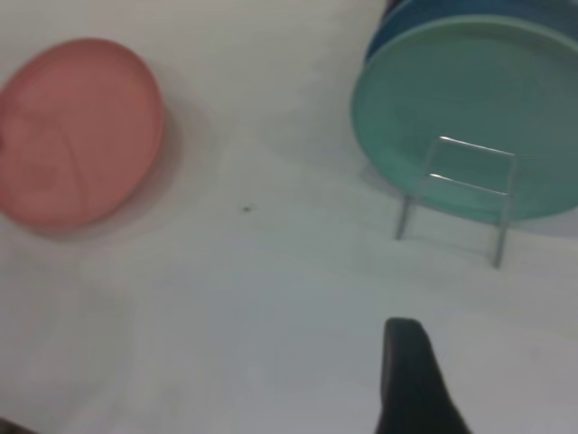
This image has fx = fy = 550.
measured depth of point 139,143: 57.8 centimetres
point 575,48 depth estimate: 34.4 centimetres
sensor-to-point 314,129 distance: 57.2 centimetres
